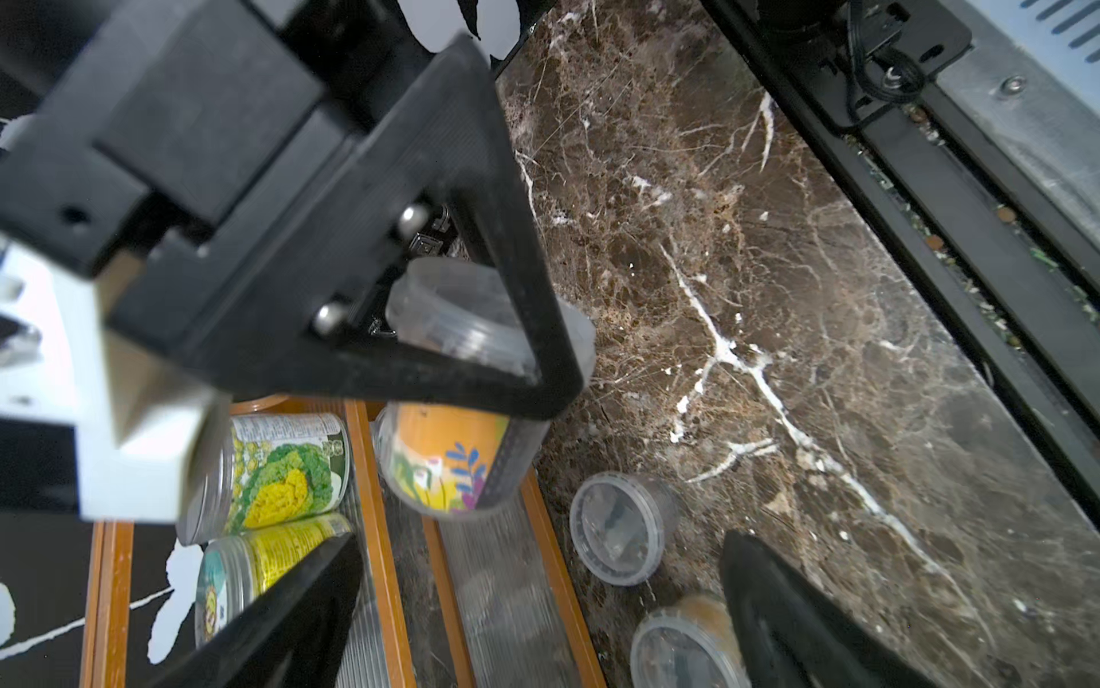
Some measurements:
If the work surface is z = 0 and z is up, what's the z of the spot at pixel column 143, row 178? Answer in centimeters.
31.4
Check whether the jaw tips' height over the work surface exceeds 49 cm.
No
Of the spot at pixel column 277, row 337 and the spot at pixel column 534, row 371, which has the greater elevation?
spot at pixel column 277, row 337
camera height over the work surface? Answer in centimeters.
31.8
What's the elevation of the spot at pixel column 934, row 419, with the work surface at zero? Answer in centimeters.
0.0
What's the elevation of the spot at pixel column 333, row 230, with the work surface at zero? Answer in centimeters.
29.4
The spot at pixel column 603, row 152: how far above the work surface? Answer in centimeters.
0.0
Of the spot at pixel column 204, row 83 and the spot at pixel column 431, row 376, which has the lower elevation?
spot at pixel column 431, row 376
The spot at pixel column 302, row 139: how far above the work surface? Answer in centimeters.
30.0
